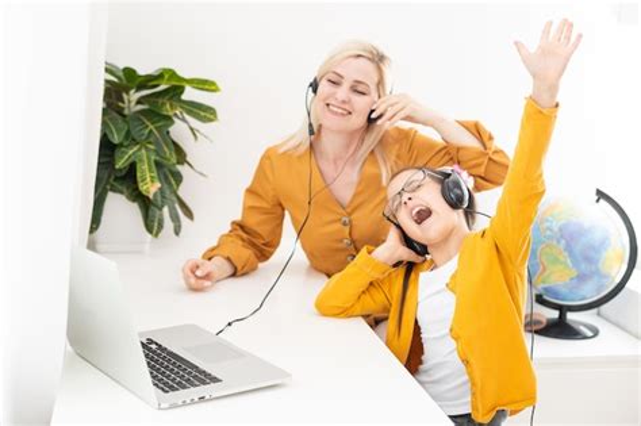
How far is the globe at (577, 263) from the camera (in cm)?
243.0
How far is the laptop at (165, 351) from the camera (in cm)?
135.2
